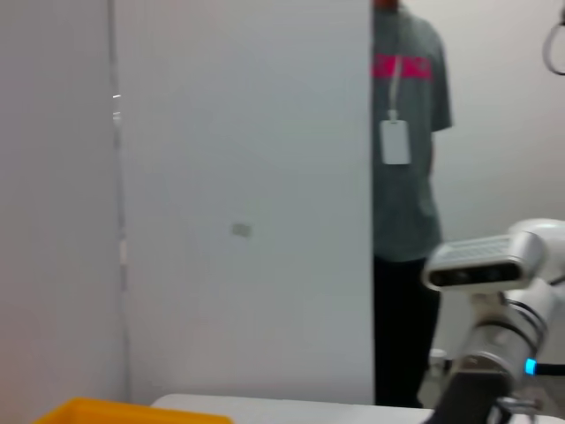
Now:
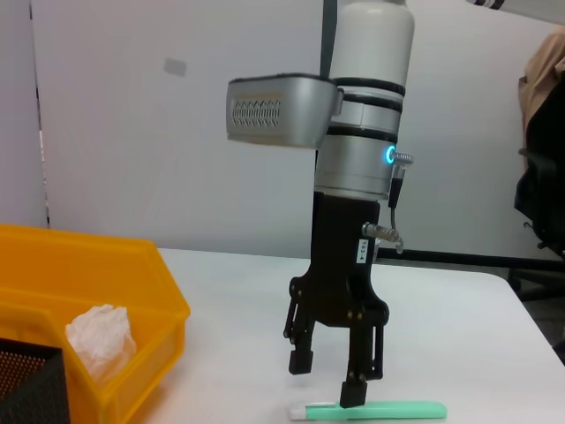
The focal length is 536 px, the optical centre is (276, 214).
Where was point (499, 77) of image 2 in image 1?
[550, 184]
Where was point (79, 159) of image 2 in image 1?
[158, 314]
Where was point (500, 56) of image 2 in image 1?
[549, 164]
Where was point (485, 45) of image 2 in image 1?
[531, 155]
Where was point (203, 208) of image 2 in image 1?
[270, 356]
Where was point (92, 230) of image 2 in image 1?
[169, 380]
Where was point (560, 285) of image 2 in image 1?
out of view
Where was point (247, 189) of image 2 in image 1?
[311, 336]
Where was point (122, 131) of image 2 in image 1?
[196, 287]
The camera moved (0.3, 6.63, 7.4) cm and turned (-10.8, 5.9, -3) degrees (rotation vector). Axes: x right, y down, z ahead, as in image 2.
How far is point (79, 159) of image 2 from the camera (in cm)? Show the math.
In image 1: (158, 314)
Lens distortion: small
With the camera's turn undone = (158, 314) rotated by (10.8, -5.9, 3) degrees = (98, 205)
Disparity in y = 205 − 159 = 46 px
Pixels from centre = 205 − 214 = -9 px
Depth = (focal length × move down − pixels from centre × move ahead) ÷ disparity = (536 × 6.63 − (-9) × 7.4) ÷ 46 = (3553.68 − (-66.6)) ÷ 46 = 3620.28 ÷ 46 = 78.7 cm
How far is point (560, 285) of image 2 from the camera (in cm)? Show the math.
In image 1: out of view, so can't triangulate
Estimated depth ≈ 246.0 cm
